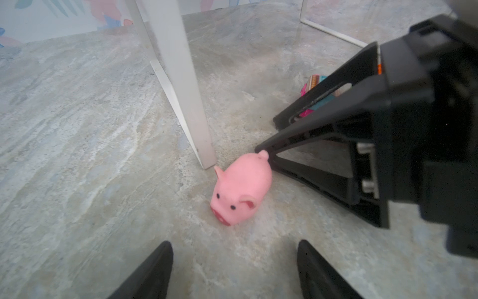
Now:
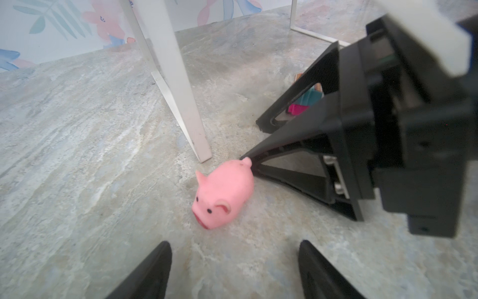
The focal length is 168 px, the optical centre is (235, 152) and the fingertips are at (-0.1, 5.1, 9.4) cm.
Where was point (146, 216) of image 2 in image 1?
[143, 228]
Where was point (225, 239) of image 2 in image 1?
[231, 260]
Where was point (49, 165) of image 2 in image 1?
[35, 162]
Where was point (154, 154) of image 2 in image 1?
[152, 156]
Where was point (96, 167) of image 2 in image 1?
[87, 168]
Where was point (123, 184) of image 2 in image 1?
[117, 190]
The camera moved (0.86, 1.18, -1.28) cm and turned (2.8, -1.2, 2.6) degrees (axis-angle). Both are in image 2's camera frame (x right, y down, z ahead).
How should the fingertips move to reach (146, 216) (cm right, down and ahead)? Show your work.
Same point in image 1: (143, 228)
Lens distortion: small
Without the rotation = (143, 228) rotated by (-2.8, 1.2, -2.6) degrees = (149, 241)
Parallax in y = 241 - 216 = 25 px
Pixels from centre = 241 - 152 = 89 px
Depth = (focal length * move down - pixels from centre * move ahead) / parallax = (168 * 1.18 - 89 * (-1.28)) / 25 = (198.24 - (-113.92)) / 25 = 312.16 / 25 = 12.5 cm
Right of the camera ~ -6.6 cm
Down from the camera ~ 4.4 cm
Offset = (right, down, depth) - fingertips = (-6.6, 4.4, 12.5) - (-0.1, 5.1, 9.4) = (-6.5, -0.7, 3.1) cm
If I closed now, would that point be between the fingertips? no
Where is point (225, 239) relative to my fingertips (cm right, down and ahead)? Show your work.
Same point in image 1: (231, 260)
Lens distortion: small
Without the rotation = (231, 260) rotated by (-2.8, 1.2, -2.6) degrees = (240, 272)
Parallax in y = 272 - 239 = 33 px
Pixels from centre = 272 - 152 = 120 px
Depth = (focal length * move down - pixels from centre * move ahead) / parallax = (168 * 1.18 - 120 * (-1.28)) / 33 = (198.24 - (-153.6)) / 33 = 351.84 / 33 = 10.7 cm
Right of the camera ~ -0.6 cm
Down from the camera ~ 5.2 cm
Offset = (right, down, depth) - fingertips = (-0.6, 5.2, 10.7) - (-0.1, 5.1, 9.4) = (-0.5, 0.1, 1.3) cm
If I closed now, would that point be between the fingertips? maybe
